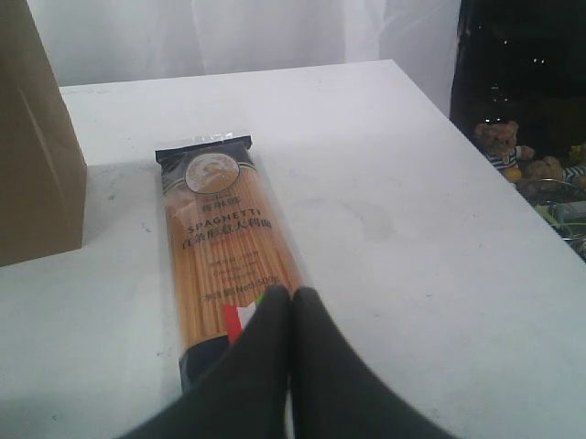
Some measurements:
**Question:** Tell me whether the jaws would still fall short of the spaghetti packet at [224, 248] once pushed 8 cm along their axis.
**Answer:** yes

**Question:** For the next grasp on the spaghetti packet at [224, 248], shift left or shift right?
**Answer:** left

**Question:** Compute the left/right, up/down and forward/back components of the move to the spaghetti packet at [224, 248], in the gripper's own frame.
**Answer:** 4.7 cm to the left, 7.8 cm down, 20.1 cm forward

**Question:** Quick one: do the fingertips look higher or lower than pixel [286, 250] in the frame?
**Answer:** lower

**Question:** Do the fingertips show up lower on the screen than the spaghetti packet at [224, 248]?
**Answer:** yes

